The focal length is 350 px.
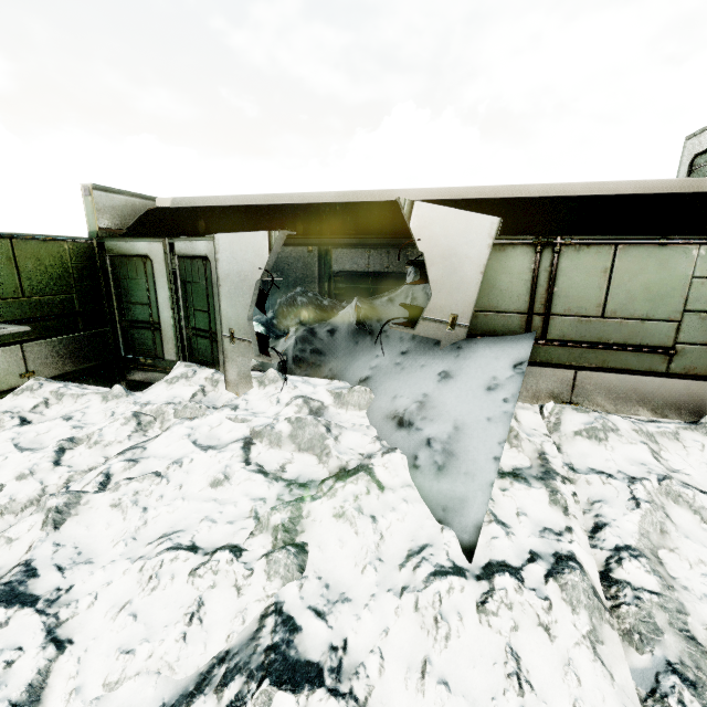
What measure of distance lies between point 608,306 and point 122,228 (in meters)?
9.36

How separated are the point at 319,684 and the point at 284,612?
0.57 metres

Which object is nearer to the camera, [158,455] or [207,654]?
[207,654]

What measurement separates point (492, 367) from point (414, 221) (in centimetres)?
233

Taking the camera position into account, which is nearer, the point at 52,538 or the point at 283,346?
the point at 52,538

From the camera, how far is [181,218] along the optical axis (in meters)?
7.21

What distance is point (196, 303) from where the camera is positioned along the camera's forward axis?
662cm

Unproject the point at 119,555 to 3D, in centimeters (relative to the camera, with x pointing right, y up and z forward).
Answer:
(-212, -183, 321)

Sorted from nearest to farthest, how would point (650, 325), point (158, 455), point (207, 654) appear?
point (207, 654) < point (158, 455) < point (650, 325)

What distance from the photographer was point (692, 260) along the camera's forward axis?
4.51 meters

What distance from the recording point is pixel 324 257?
9.84 meters

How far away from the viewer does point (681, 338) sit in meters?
4.74

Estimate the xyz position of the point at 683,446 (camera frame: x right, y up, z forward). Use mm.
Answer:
(4128, -1169, 4426)

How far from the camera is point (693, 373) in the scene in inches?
189

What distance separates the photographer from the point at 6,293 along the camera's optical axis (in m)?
5.90

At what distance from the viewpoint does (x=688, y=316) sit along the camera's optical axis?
15.3 ft

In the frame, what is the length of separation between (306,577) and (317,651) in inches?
22.6

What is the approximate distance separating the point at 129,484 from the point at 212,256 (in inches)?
147

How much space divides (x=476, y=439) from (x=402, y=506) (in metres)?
1.17

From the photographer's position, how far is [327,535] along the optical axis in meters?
3.35

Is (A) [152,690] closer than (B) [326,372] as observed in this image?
Yes

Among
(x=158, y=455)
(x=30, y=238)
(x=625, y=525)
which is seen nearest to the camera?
(x=625, y=525)

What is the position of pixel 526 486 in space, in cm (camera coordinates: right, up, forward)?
(186, -143, 380)
